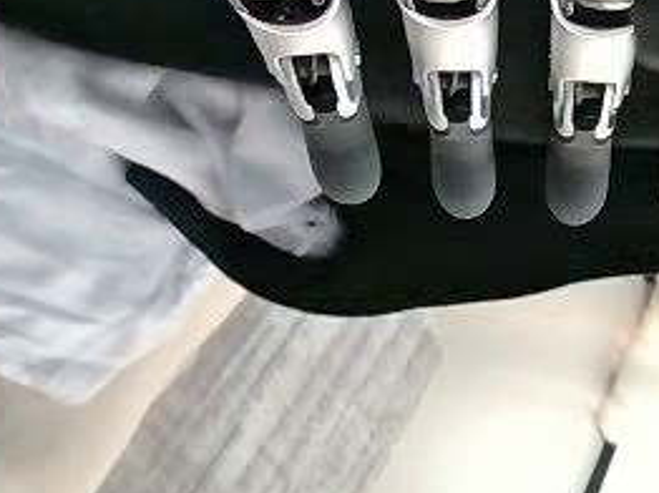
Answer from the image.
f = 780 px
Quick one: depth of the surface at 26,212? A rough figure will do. approx. 12 inches
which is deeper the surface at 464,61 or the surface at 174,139 the surface at 174,139
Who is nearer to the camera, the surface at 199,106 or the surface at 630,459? the surface at 199,106
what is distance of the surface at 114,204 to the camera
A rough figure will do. approx. 13 inches
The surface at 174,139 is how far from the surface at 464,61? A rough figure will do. approx. 8 inches
